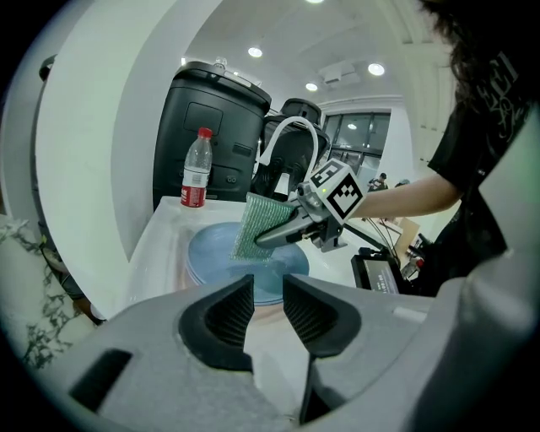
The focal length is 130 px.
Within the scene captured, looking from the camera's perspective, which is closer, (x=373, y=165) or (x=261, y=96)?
(x=261, y=96)

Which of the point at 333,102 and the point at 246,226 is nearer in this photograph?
the point at 246,226

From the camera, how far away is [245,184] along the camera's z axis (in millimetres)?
716

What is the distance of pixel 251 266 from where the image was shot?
25.9cm

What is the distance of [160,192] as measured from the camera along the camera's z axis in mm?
467

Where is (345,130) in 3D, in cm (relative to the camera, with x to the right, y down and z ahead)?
(346.5, -381.3, 471.4)

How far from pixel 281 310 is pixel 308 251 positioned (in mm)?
219

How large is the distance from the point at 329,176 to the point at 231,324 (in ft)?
0.681

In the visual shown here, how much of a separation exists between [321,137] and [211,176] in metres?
0.781

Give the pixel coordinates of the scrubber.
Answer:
(252, 224)

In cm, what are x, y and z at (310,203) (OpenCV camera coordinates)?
(6.6, -1.6, 20.4)

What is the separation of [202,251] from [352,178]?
290mm

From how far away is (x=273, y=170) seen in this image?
953 millimetres

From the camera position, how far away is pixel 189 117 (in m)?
0.408

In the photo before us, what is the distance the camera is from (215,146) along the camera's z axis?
0.523 m

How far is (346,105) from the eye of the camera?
13.290ft

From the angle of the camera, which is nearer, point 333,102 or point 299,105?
point 299,105

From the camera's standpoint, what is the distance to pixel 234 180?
0.659 meters
